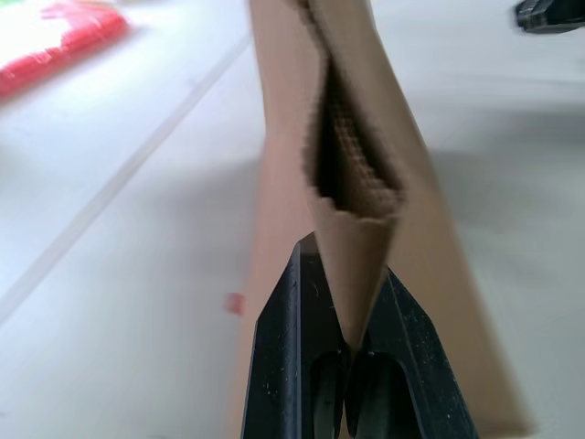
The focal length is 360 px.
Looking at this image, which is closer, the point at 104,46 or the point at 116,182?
the point at 116,182

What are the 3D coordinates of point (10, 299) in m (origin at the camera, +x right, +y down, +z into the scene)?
(-0.174, 0.050, 0.220)

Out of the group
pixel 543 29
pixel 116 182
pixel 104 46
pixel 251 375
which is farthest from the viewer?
pixel 104 46

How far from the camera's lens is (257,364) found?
0.057m

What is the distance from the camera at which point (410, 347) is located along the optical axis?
0.060 m

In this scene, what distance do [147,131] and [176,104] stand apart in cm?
4.4

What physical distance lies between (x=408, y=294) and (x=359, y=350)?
0.016 metres

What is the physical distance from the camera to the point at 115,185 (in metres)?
0.277

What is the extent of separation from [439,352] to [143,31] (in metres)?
0.545

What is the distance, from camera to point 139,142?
0.312 meters

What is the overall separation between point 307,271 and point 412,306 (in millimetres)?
21

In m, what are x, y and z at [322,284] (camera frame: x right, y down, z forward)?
(0.006, 0.013, 0.068)

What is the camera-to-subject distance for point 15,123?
359mm

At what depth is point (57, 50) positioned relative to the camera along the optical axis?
1.316ft

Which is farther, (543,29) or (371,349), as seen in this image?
(543,29)

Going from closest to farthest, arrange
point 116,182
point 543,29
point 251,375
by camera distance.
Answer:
point 251,375 < point 543,29 < point 116,182

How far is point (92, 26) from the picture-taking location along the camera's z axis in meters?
0.437

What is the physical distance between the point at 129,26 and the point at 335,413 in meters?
0.566

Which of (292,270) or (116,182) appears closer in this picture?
(292,270)

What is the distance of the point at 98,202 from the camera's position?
26.7 centimetres

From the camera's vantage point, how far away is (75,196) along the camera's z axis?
27.4 centimetres

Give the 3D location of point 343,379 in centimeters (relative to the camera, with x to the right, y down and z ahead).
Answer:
(0.9, 2.8, 6.2)
